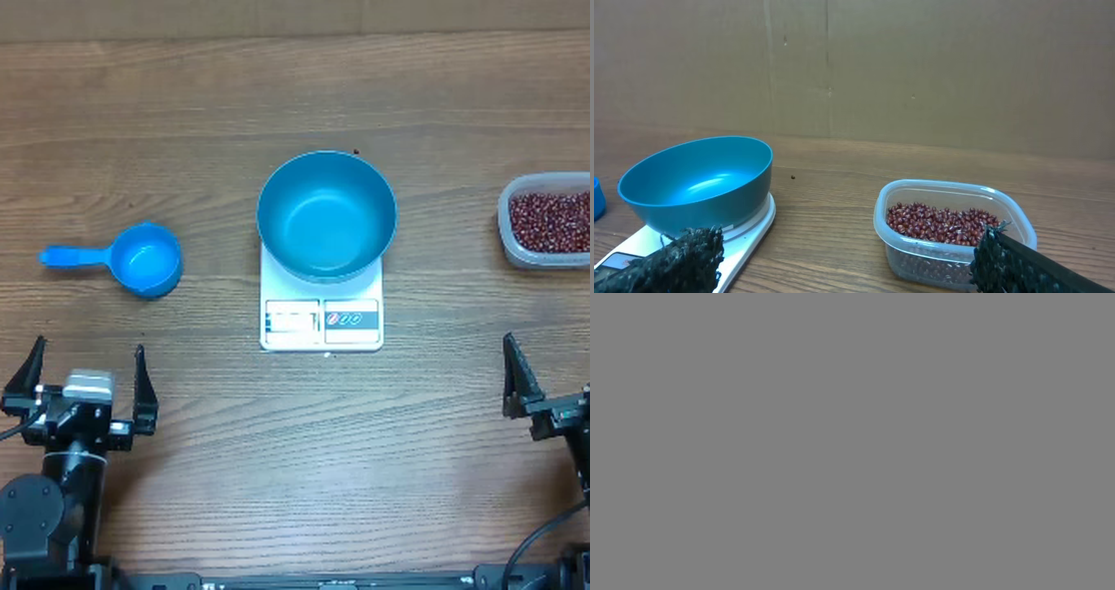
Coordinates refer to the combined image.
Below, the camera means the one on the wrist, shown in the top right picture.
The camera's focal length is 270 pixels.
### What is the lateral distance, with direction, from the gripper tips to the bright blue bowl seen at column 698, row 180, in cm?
Left: 22.7 cm

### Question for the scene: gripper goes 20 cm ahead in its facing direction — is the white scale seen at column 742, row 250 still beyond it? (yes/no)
No

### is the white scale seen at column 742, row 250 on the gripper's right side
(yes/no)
No

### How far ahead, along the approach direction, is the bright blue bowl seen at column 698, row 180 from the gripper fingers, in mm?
~254 mm

